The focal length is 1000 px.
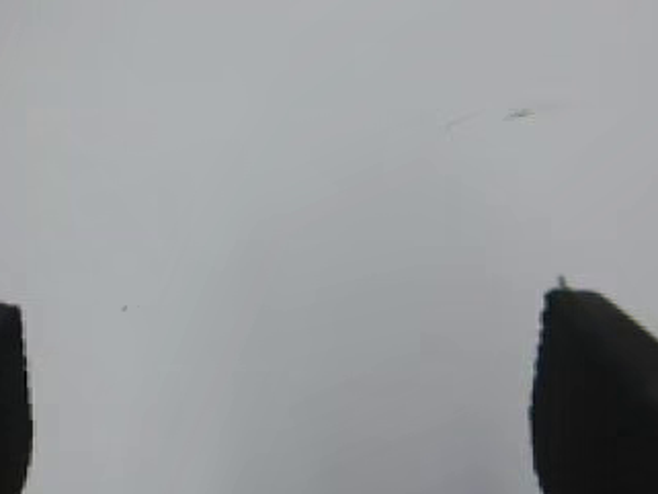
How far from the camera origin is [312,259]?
36.8 cm

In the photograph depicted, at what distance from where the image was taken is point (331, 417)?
1.121 ft

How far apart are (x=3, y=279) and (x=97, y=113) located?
0.253ft

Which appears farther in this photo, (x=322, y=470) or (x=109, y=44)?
(x=109, y=44)

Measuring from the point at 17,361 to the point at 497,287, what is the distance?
0.26m

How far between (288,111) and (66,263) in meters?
0.10

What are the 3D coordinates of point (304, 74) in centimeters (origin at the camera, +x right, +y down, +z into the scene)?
(-1.0, -7.0, 40.6)

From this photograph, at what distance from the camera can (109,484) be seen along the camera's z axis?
33.2 cm

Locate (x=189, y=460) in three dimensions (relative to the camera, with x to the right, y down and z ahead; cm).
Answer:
(-4.6, 7.0, 33.5)

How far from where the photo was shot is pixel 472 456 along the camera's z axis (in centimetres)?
33.6

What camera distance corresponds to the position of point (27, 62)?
0.41m

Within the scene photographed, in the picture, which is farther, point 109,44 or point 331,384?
point 109,44

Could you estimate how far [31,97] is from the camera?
1.314 feet

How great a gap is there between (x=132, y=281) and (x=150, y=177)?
4.4 cm

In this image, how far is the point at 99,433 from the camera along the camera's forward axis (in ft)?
1.11

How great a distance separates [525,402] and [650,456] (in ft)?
0.84

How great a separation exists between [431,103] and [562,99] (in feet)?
0.17

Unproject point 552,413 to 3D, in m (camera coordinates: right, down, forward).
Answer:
(0.025, 0.019, 0.117)

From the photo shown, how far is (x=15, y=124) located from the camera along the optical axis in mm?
395

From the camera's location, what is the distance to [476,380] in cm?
34.7

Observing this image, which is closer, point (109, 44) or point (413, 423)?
point (413, 423)
